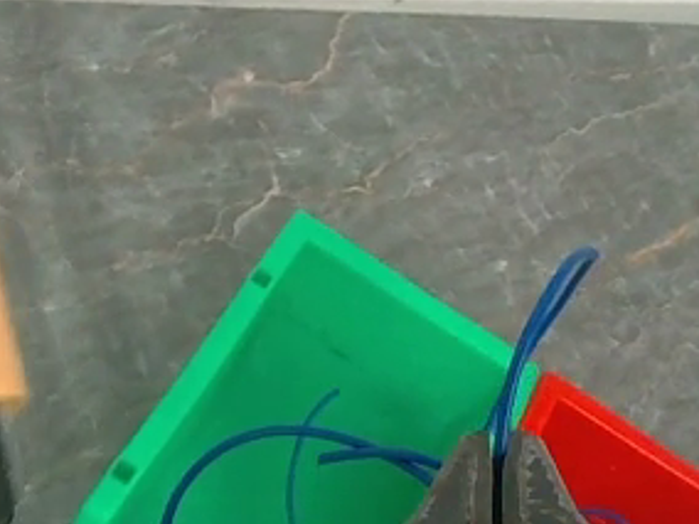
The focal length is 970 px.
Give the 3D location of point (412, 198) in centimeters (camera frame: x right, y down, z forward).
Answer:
(3.4, -3.3, 50.9)

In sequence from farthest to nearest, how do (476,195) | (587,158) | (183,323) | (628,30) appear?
(628,30) → (587,158) → (476,195) → (183,323)

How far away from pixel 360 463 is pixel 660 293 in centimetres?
20.8

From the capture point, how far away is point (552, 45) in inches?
23.09

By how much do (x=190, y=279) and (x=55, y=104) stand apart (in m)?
0.103

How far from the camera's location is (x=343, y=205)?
0.497 metres

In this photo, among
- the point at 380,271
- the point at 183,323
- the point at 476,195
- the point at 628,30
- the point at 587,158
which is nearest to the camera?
the point at 380,271

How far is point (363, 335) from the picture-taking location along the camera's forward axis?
1.407 feet

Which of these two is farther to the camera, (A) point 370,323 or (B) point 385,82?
(B) point 385,82

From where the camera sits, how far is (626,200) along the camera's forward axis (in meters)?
0.551

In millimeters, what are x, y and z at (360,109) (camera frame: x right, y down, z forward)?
(7, -80, 525)

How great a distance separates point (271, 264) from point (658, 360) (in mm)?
240

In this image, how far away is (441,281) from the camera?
493 mm

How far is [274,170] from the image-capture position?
49.4cm

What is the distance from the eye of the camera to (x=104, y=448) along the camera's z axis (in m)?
0.413

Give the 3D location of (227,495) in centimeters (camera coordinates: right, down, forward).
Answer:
(-5.1, 9.9, 41.5)

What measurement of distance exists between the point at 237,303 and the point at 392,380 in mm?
103

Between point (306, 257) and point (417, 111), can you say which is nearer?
point (306, 257)

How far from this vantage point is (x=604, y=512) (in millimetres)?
434

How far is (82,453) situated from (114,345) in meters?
0.049

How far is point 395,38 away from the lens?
0.553 m

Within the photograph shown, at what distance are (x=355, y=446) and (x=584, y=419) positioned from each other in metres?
0.108
